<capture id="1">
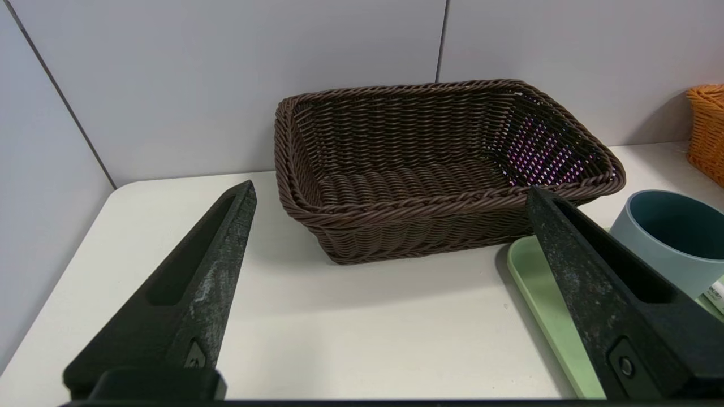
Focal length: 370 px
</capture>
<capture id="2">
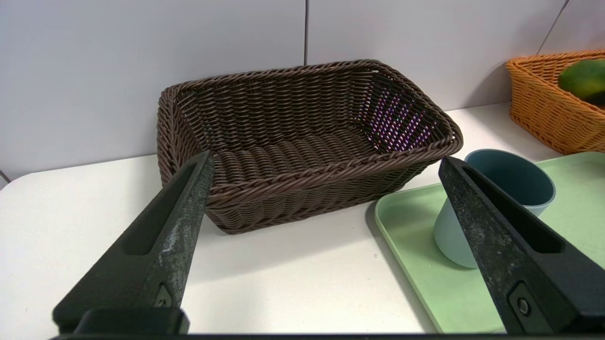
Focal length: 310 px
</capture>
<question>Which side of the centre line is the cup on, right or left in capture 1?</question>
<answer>right</answer>
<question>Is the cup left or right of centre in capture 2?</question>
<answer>right</answer>
